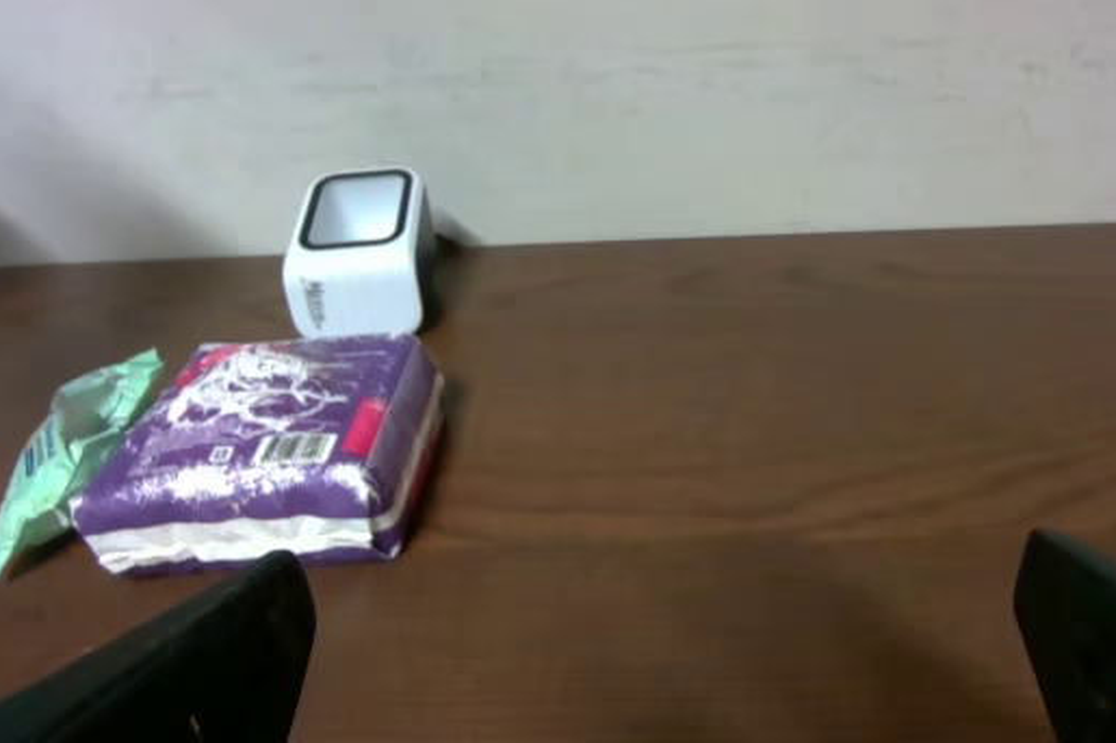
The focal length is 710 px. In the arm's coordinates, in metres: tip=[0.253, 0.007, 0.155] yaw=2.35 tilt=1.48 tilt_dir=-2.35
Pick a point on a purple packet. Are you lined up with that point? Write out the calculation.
Purple packet: at (271, 458)
Where the gripper would land if lowered straight down: below the picture
Error right in the picture ≈ -0.167 m
Error up in the picture ≈ 0.168 m
Picture right, in the arm's axes = (cos(yaw), sin(yaw)) = (cos(2.35), sin(2.35)) = (-0.703, 0.711)
Picture up, in the arm's axes = (-sin(yaw), cos(yaw)) = (-0.711, -0.703)
Move = error right × picture right + error up × picture up = -0.167 × (-0.703, 0.711) + 0.168 × (-0.711, -0.703) = (-0.002, -0.237) m
New position = tip + move = (0.253, 0.007) + (-0.002, -0.237) = (0.251, -0.230) m
Distance to move = √((-0.002)² + (-0.237)²) = 0.237 m
Lined up (within 0.02 m)? 0.237 ≥ 0.02, so no
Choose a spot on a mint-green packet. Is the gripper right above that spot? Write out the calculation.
Mint-green packet: at (102, 399)
Where the gripper would land if lowered straight down: below the picture
Error right in the picture ≈ -0.296 m
Error up in the picture ≈ 0.238 m
Picture right, in the arm's axes = (cos(yaw), sin(yaw)) = (cos(2.35), sin(2.35)) = (-0.703, 0.711)
Picture up, in the arm's axes = (-sin(yaw), cos(yaw)) = (-0.711, -0.703)
Move = error right × picture right + error up × picture up = -0.296 × (-0.703, 0.711) + 0.238 × (-0.711, -0.703) = (0.039, -0.378) m
New position = tip + move = (0.253, 0.007) + (0.039, -0.378) = (0.292, -0.371) m
Distance to move = √(0.039² + (-0.378)²) = 0.380 m
Lined up (within 0.02 m)? 0.380 ≥ 0.02, so no
